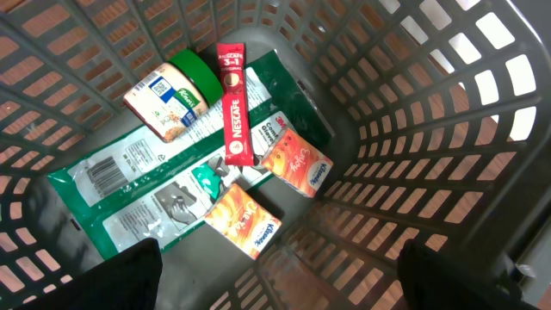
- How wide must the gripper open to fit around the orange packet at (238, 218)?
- roughly 48 mm
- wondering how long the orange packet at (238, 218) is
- roughly 72 mm
